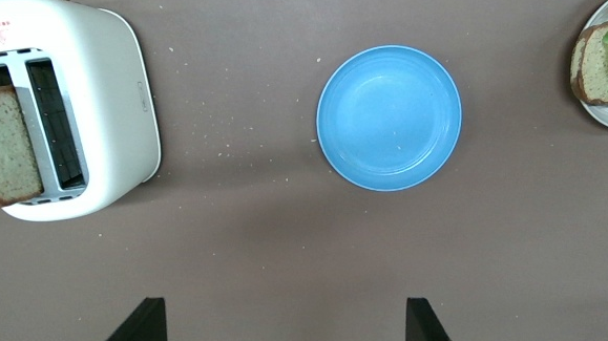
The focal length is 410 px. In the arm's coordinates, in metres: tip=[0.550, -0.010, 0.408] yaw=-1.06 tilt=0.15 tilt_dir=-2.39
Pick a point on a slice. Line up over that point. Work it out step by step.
Slice: at (7, 178)
Where the gripper would land: (294, 128)
Offset right in the picture ≈ -0.258 m
Offset up in the picture ≈ -0.004 m
Picture right, in the arm's axes = (cos(yaw), sin(yaw)) = (cos(-1.06), sin(-1.06)) = (0.489, -0.872)
Picture up, in the arm's axes = (-sin(yaw), cos(yaw)) = (0.872, 0.489)
Move = offset right × picture right + offset up × picture up = -0.258 × (0.489, -0.872) + (-0.004) × (0.872, 0.489) = (-0.130, 0.223) m
Target = tip + move = (0.550, -0.010) + (-0.130, 0.223) = (0.420, 0.213) m
Distance to move = √((-0.130)² + 0.223²) = 0.258 m
Lined up before moving (within 0.02 m)? 0.258 ≥ 0.02, so no
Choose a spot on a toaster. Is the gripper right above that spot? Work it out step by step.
Toaster: at (70, 56)
Where the gripper would land: (294, 128)
Offset right in the picture ≈ -0.208 m
Offset up in the picture ≈ 0.103 m
Picture right, in the arm's axes = (cos(yaw), sin(yaw)) = (cos(-1.06), sin(-1.06)) = (0.489, -0.872)
Picture up, in the arm's axes = (-sin(yaw), cos(yaw)) = (0.872, 0.489)
Move = offset right × picture right + offset up × picture up = -0.208 × (0.489, -0.872) + 0.103 × (0.872, 0.489) = (-0.012, 0.232) m
Target = tip + move = (0.550, -0.010) + (-0.012, 0.232) = (0.538, 0.222) m
Distance to move = √((-0.012)² + 0.232²) = 0.232 m
Lined up (within 0.02 m)? 0.232 ≥ 0.02, so no
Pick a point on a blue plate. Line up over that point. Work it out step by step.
Blue plate: at (390, 105)
Where the gripper would land: (294, 128)
Offset right in the picture ≈ 0.132 m
Offset up in the picture ≈ 0.029 m
Picture right, in the arm's axes = (cos(yaw), sin(yaw)) = (cos(-1.06), sin(-1.06)) = (0.489, -0.872)
Picture up, in the arm's axes = (-sin(yaw), cos(yaw)) = (0.872, 0.489)
Move = offset right × picture right + offset up × picture up = 0.132 × (0.489, -0.872) + 0.029 × (0.872, 0.489) = (0.090, -0.101) m
Target = tip + move = (0.550, -0.010) + (0.090, -0.101) = (0.640, -0.111) m
Distance to move = √(0.090² + (-0.101)²) = 0.135 m
Lined up before moving (within 0.02 m)? 0.135 ≥ 0.02, so no
